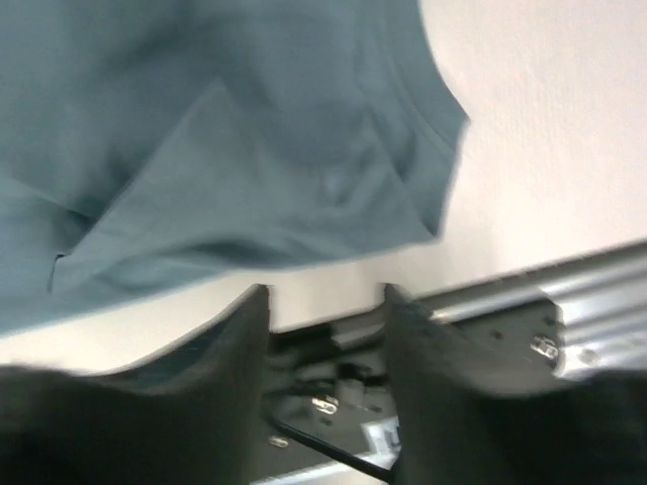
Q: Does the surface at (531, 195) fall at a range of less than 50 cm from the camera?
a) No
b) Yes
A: b) Yes
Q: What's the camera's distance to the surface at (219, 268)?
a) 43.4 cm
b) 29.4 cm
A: b) 29.4 cm
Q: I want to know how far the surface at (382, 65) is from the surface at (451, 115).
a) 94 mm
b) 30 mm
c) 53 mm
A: c) 53 mm
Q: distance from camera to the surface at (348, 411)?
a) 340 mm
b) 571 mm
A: a) 340 mm
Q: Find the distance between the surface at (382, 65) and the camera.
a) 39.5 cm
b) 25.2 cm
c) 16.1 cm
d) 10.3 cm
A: b) 25.2 cm
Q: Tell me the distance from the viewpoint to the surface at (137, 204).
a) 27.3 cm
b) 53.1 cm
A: a) 27.3 cm
